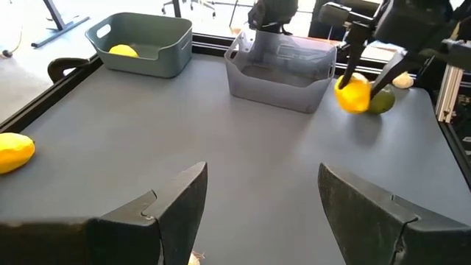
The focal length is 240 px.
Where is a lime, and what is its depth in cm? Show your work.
Location: (383, 103)
Edge pixels: (371, 113), (392, 92)
Apparent size = sqrt((392 - 371)^2 + (113 - 92)^2) = 30 px
Physical size ≈ 5.1 cm
Depth = focal length * physical size / apparent size = 240 * 5.1 / 30 = 40.8 cm
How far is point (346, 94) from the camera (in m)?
0.353
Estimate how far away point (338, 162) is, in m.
0.371
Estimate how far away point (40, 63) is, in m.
2.071
